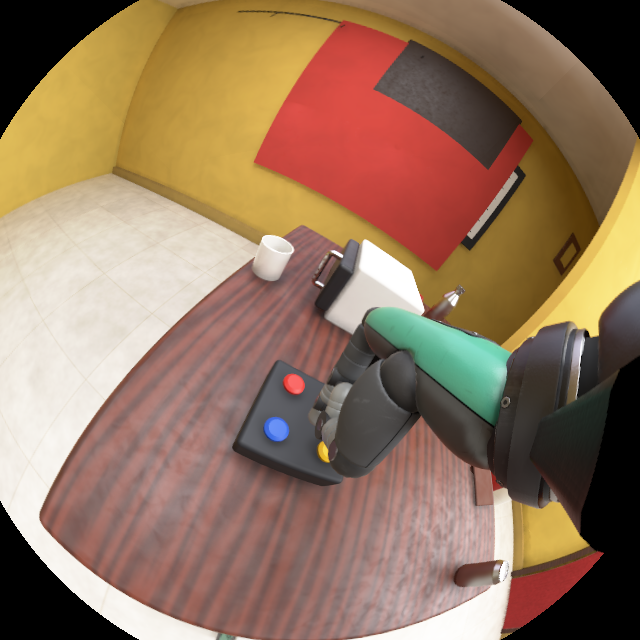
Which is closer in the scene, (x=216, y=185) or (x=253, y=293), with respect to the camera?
(x=253, y=293)

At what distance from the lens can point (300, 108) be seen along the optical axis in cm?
135.5

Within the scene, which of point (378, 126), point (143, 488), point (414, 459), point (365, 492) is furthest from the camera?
point (378, 126)

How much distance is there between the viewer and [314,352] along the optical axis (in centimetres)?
48.8

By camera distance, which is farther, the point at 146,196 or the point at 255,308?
the point at 146,196

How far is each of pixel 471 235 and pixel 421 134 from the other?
3.481 feet

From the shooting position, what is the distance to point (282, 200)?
1.984 m

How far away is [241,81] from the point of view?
3.959ft

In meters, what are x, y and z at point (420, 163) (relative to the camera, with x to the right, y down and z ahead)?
(0.879, -1.369, 1.460)

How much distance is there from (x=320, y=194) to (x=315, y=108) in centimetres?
88.2

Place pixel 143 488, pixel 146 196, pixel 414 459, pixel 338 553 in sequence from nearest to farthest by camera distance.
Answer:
pixel 143 488, pixel 338 553, pixel 414 459, pixel 146 196

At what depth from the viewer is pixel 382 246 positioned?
2050mm

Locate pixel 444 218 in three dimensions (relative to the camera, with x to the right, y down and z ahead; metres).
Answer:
(1.159, -0.945, 1.688)

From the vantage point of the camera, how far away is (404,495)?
32.3 centimetres

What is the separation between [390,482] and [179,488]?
0.366 meters

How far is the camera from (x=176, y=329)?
1.151 ft

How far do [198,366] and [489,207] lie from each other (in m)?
2.438

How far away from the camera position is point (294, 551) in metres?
0.189

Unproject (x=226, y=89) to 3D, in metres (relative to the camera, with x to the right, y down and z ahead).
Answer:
(-0.989, -2.437, 1.265)

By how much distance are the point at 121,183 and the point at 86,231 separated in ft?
4.955

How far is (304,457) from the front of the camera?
0.257 meters

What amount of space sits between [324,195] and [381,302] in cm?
173.8

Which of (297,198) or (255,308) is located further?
(297,198)
